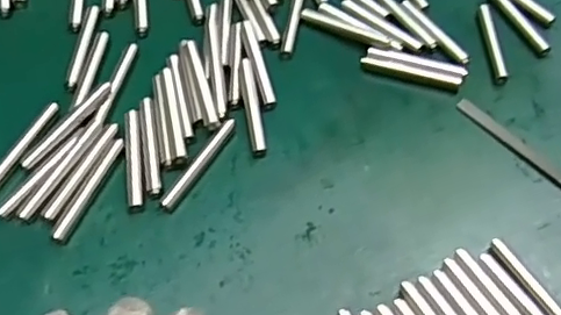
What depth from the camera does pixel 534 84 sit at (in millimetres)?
375

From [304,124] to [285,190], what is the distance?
0.040 m

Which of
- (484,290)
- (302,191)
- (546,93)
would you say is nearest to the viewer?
(484,290)

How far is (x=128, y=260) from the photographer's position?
327 millimetres

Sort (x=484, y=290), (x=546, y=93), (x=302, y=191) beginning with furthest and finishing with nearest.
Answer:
1. (x=546, y=93)
2. (x=302, y=191)
3. (x=484, y=290)

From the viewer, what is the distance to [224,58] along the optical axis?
1.249 feet

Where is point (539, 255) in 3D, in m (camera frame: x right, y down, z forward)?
(0.126, 0.048, 0.312)

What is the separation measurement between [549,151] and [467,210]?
6.6 cm

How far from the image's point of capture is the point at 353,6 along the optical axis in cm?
40.4

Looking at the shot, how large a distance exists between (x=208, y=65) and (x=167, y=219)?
0.090 m

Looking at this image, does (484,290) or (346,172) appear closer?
(484,290)

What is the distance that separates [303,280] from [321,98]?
0.347ft

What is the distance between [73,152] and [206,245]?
8.6 cm

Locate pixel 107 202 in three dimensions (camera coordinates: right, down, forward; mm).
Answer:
(-83, 22, 342)

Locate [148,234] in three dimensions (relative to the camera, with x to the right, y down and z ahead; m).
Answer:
(-0.062, 0.037, 0.334)

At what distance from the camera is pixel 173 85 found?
14.62 inches

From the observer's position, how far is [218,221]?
33.6 cm

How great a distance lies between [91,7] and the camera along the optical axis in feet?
1.345

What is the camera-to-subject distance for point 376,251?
31.8 cm

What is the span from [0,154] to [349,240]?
18.2cm

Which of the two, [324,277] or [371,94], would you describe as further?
[371,94]

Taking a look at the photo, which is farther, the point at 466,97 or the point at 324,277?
the point at 466,97

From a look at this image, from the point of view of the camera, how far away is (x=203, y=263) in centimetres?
32.4
